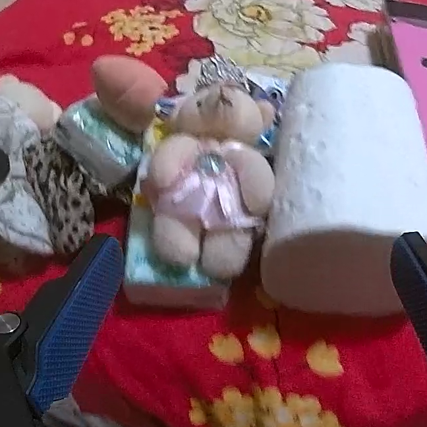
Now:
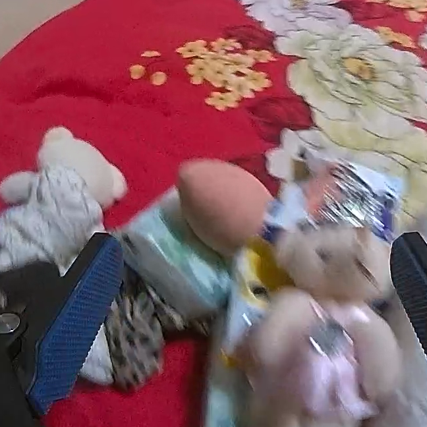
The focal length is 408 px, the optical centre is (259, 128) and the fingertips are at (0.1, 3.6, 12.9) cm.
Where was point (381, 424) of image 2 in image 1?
[267, 234]
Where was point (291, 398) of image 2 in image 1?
[184, 217]
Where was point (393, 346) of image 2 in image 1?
[267, 169]
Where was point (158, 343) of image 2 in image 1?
[87, 206]
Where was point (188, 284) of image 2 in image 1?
[106, 153]
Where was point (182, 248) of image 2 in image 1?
[100, 126]
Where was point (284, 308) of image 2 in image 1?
[173, 146]
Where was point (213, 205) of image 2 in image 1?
[118, 83]
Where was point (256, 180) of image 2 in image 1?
[154, 72]
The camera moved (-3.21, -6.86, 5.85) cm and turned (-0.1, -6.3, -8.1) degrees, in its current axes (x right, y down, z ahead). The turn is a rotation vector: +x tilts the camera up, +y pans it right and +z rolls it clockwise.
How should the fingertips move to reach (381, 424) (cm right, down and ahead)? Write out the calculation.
In image 1: (267, 234)
Lens distortion: too large to triangulate
Depth ≈ 12.4 cm
Right of the camera ≈ 4.8 cm
Down from the camera ≈ 11.7 cm
From the fingertips = (right, down, depth) - fingertips = (4.8, 11.7, 12.4) - (0.1, 3.6, 12.9) = (4.7, 8.1, -0.5) cm
If I closed now, would that point be between the fingertips? no
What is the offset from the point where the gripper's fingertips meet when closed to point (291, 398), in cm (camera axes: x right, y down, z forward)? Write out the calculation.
In image 1: (184, 217)
Lens distortion: too large to triangulate
Depth ≈ 13.1 cm
Right of the camera ≈ 1.2 cm
Down from the camera ≈ 10.3 cm
From the fingertips = (right, down, depth) - fingertips = (1.2, 10.3, 13.1) - (0.1, 3.6, 12.9) = (1.1, 6.7, 0.2) cm
If I closed now, would that point be between the fingertips? no
